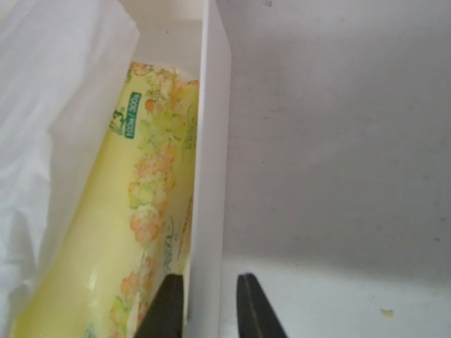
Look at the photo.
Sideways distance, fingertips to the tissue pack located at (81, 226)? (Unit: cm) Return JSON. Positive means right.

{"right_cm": -4.4}

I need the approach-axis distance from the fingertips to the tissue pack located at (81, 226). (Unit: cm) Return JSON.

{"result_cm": 1.1}

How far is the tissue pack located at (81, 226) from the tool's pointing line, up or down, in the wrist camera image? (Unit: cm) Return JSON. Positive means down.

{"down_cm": -1.5}

